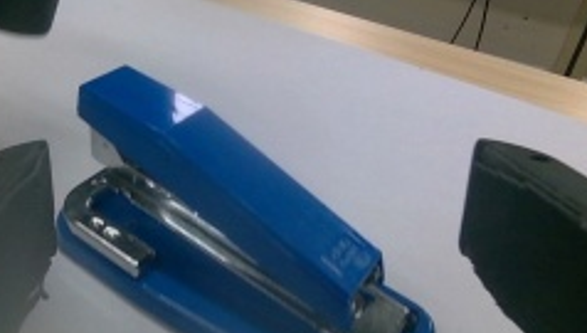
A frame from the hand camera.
Q1. depth of the stapler at (x=233, y=230)
Reply in plain English.
A1. Approximately 6.2in.

Q2. Estimate how far from the lens the spot at pixel (x=504, y=257) is. Reply in plain English.
A2. Around 3.6in.

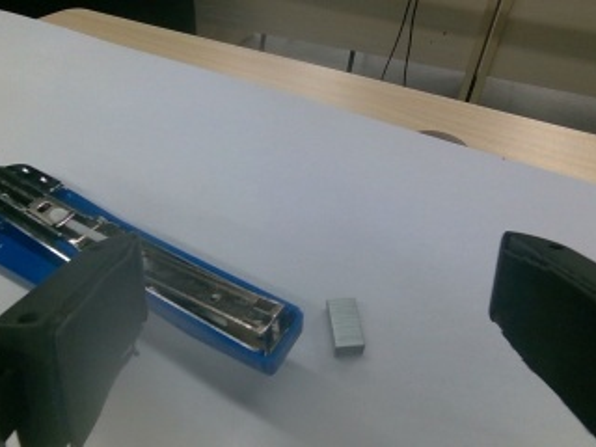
Q3. depth of the open stapler at (x=205, y=297)
Reply in plain English.
A3. Approximately 5.9in.

Q4. Estimate how far from the lens the staple strip at (x=343, y=326) is. Reply in plain English.
A4. Around 6.9in.

